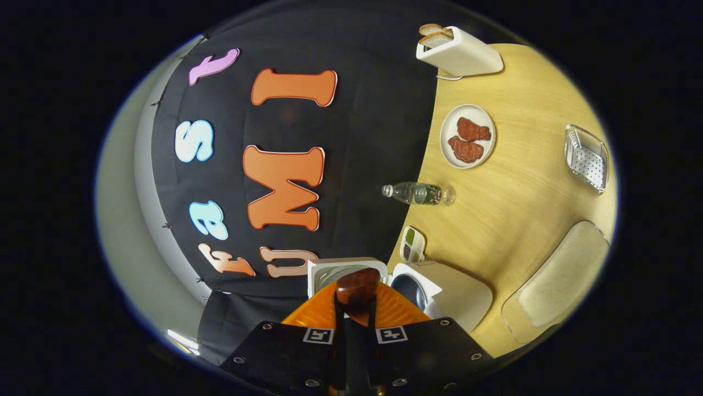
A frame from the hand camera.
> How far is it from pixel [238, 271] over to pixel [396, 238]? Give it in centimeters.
about 94.4 centimeters
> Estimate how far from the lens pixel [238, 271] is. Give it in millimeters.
about 806 millimeters
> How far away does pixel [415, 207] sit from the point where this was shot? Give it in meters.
about 0.719 meters
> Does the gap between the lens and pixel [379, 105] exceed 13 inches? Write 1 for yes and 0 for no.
1
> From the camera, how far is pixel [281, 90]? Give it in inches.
about 17.0 inches
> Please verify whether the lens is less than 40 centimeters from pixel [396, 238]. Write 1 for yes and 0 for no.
0
